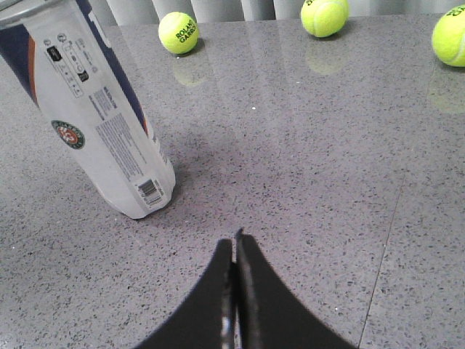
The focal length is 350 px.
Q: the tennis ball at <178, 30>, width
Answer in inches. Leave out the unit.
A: 2.6
